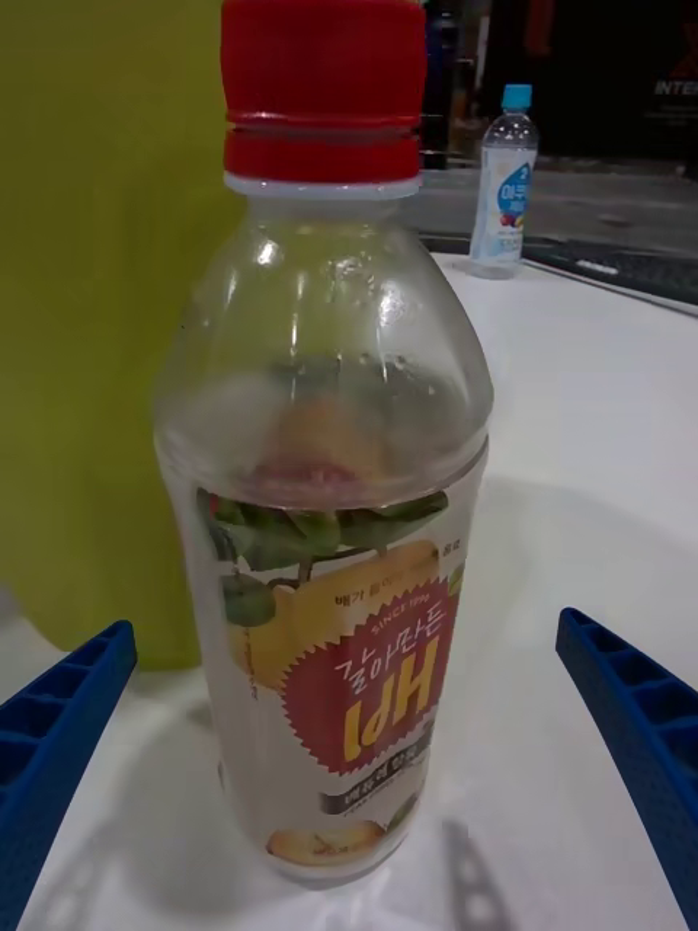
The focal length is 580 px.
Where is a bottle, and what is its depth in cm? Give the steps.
Location: (509, 150)
Edge pixels: (482, 177), (529, 184)
Apparent size = sqrt((529 - 482)**2 + (184 - 177)**2) = 48 px
True size ~ 5.4 cm
Depth = focal length * true size / apparent size = 580 * 5.4 / 48 = 65.2 cm
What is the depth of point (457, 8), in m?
4.212
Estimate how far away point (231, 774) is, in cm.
15.7
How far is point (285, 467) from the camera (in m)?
0.090
